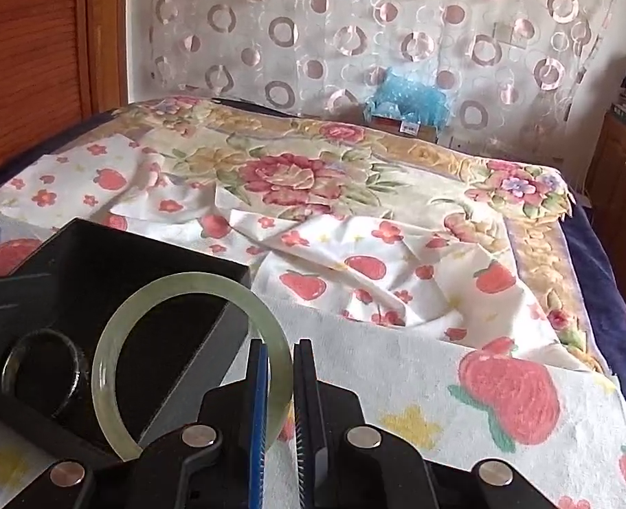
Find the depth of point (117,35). It's about 6.2 ft away.
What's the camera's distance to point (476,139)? Around 6.1 ft.
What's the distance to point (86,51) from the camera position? About 3.6 ft from the camera.
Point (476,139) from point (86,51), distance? Around 5.5 ft, point to point.
